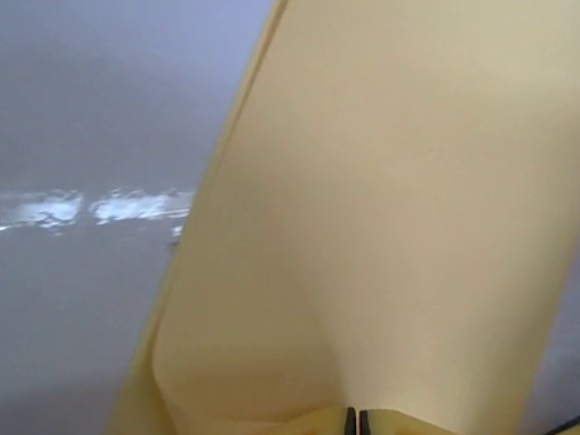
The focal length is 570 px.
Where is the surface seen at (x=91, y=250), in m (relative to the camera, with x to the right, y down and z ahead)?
(-0.023, 0.004, 0.070)

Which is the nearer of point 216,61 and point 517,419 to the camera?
point 216,61

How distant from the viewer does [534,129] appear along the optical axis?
120 mm

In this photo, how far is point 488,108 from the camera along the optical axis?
110 mm

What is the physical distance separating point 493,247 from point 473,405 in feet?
0.113

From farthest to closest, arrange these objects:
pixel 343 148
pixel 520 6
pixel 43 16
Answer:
pixel 520 6 → pixel 343 148 → pixel 43 16

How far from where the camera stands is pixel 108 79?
0.227 ft

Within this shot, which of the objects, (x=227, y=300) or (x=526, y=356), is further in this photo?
(x=526, y=356)

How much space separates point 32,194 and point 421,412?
0.080 m

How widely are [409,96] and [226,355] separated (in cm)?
5.3

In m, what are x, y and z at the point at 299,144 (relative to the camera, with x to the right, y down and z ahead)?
(0.002, -0.011, 0.085)

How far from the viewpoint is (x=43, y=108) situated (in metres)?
0.066

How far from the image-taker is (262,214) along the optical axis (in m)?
0.083

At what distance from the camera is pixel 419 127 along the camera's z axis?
99mm

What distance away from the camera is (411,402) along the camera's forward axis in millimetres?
107

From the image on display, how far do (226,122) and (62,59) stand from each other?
0.83 inches

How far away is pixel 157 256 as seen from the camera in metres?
0.075

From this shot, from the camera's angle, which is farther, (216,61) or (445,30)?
(445,30)

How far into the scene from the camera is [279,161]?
8.4cm

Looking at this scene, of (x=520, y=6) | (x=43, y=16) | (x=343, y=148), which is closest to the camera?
(x=43, y=16)

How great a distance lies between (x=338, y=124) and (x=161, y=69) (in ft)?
0.095

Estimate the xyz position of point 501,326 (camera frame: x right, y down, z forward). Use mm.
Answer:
(47, 24, 121)

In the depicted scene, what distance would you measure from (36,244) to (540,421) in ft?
0.407
